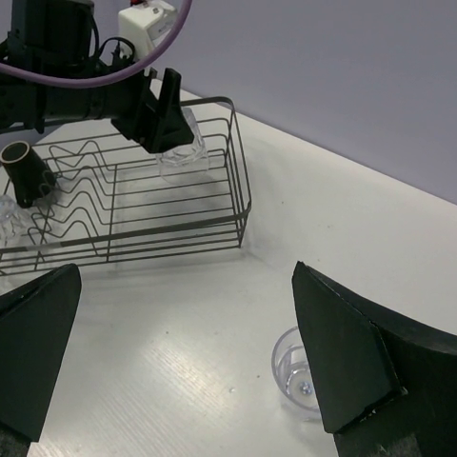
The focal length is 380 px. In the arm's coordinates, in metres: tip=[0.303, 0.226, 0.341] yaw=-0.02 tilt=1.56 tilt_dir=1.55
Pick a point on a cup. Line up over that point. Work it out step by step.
Cup: at (288, 359)
Going straight down, the gripper lands at: (232, 434)
Offset right in the image ≈ 0.070 m
Offset up in the image ≈ 0.079 m
Image right, in the arm's axes = (cos(yaw), sin(yaw)) = (cos(-0.02), sin(-0.02)) = (1.000, -0.020)
Image up, in the arm's axes = (-sin(yaw), cos(yaw)) = (0.020, 1.000)
Move = offset right × image right + offset up × image up = 0.070 × (1.000, -0.020) + 0.079 × (0.020, 1.000) = (0.072, 0.078) m
Goal = tip + move = (0.303, 0.226) + (0.072, 0.078) = (0.375, 0.304) m
Distance to move = √(0.072² + 0.078²) = 0.106 m
Lined up already (within 0.02 m)? 0.106 ≥ 0.02, so no
